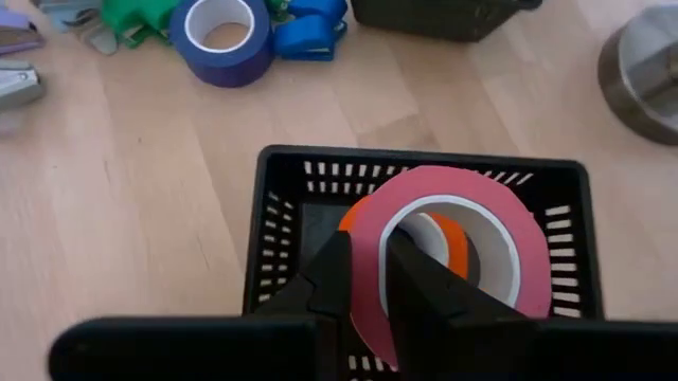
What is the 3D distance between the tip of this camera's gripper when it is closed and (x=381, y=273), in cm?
1.2

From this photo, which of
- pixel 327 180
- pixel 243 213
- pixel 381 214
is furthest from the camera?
pixel 243 213

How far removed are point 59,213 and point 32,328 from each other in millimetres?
64

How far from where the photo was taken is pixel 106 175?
0.684ft

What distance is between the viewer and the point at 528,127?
223 mm

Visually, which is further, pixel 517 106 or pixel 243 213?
pixel 517 106

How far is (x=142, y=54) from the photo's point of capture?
8.99 inches

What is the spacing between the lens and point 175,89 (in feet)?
0.73

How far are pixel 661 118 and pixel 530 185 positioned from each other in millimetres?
118

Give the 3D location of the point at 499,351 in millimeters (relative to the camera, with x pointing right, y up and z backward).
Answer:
(21, -21, -44)

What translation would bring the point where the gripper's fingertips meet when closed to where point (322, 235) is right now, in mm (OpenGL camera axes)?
(-20, -8, -94)

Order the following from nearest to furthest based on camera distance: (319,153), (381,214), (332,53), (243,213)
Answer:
(381,214) < (319,153) < (243,213) < (332,53)

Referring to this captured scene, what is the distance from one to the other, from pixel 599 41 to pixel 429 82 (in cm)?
12.8

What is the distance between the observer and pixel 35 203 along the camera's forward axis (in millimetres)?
204

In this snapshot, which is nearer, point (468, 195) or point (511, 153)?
point (468, 195)

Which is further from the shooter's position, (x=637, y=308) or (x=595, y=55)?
(x=595, y=55)

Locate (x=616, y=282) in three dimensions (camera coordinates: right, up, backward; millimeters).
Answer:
(165, -54, -202)

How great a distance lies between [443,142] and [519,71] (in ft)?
0.25

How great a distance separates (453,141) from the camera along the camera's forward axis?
22.0 cm

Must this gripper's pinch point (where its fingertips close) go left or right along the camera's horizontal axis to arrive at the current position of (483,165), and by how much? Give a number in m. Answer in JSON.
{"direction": "right", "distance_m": 0.058}

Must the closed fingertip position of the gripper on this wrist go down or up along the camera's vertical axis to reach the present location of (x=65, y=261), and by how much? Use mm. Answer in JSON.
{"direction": "down", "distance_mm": 23}

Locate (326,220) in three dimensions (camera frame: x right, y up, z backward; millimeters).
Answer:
(-7, -18, -205)

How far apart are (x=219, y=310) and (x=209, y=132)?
0.354ft

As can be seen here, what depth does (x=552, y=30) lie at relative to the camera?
0.791 ft

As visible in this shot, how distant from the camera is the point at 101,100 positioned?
0.22 m

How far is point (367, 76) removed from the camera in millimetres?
229

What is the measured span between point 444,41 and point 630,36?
12.0 cm
